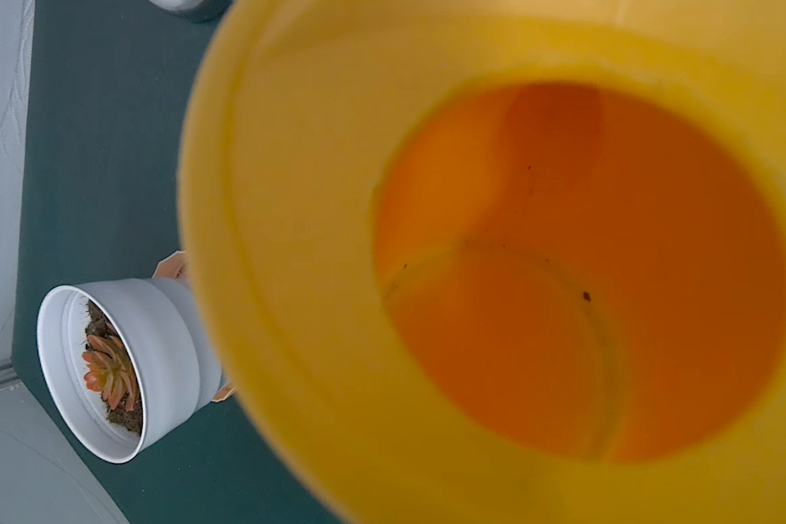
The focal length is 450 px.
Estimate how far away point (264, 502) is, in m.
0.462
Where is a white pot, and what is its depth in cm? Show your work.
Position in the image: (149, 308)
Edge pixels: (97, 282), (159, 438)
Span in pixels = sqrt((159 - 97)^2 + (438 - 282)^2) = 168 px
Physical span ≈ 11.3 cm
Depth = focal length * physical span / span in pixels = 450 * 11.3 / 168 = 30.3 cm
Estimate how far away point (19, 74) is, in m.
0.498
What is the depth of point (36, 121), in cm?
51.6
